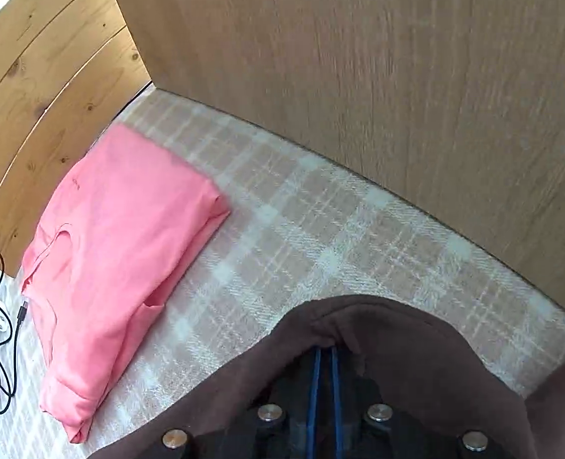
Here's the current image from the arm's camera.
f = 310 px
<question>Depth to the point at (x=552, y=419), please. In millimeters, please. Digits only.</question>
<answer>72</answer>
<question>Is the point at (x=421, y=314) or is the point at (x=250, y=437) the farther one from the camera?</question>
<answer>point at (x=421, y=314)</answer>
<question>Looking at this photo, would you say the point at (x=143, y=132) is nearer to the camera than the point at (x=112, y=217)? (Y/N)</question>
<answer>N</answer>
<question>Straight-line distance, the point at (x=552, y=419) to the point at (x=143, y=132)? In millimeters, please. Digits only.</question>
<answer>391</answer>
